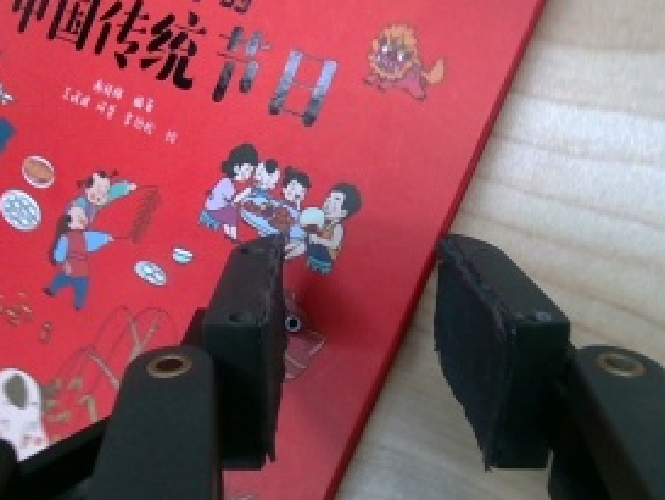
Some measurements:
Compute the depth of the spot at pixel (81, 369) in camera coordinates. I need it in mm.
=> about 131 millimetres
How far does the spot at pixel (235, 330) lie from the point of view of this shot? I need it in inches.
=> about 2.7 inches
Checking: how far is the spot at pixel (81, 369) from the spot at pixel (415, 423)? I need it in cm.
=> about 8.3 centimetres
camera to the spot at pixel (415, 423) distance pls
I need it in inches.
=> about 4.4 inches
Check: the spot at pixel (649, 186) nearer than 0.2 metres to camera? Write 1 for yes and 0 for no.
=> 1
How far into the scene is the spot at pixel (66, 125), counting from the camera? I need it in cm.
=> about 14.1 centimetres
